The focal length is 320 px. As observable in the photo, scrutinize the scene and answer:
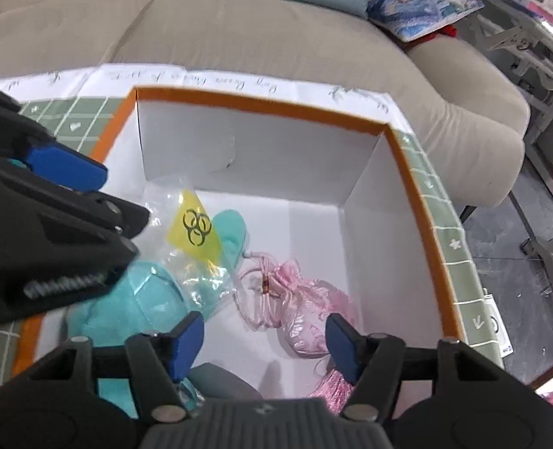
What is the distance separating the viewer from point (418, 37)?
2.713 ft

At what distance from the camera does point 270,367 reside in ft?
0.768

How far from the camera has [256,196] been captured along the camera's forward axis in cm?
32.9

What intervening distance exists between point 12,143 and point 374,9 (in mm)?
1111

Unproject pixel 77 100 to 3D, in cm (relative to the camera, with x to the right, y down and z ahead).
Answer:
(-28.4, -18.5, 38.7)

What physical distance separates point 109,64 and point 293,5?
0.563 metres

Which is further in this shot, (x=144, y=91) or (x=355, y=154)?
(x=355, y=154)

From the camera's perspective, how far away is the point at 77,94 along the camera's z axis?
396mm

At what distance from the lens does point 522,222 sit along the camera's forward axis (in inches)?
43.78

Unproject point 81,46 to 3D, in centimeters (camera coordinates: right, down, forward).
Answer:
(-39.0, -37.1, 50.8)

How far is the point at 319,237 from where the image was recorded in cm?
31.6

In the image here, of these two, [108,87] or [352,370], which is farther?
[108,87]

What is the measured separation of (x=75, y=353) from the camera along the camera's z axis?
7.0 centimetres

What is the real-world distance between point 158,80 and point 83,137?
16.2cm

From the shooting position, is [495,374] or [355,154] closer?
[495,374]

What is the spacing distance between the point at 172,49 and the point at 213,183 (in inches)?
14.96

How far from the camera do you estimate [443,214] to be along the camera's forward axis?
0.380 meters
